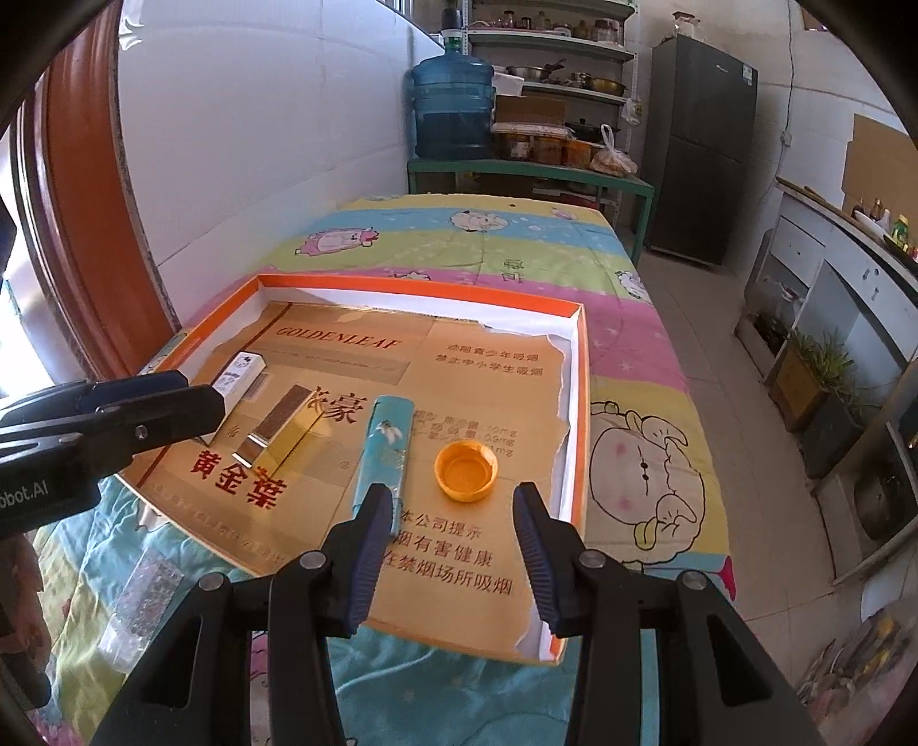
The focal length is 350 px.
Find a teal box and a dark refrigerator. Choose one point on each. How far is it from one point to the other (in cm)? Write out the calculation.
Teal box: pixel (384, 457), depth ≈ 17.1 cm
Dark refrigerator: pixel (703, 205), depth ≈ 146.2 cm
Gap across the image ≈ 191.5 cm
Depth gap = 146.2 - 17.1 = 129.1 cm
Total distance = √(gap across the image² + depth gap²) = √(191.5² + 129.1²) = 231.0 cm
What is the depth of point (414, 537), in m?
0.156
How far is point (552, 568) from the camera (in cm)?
7.6
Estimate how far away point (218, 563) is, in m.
0.138
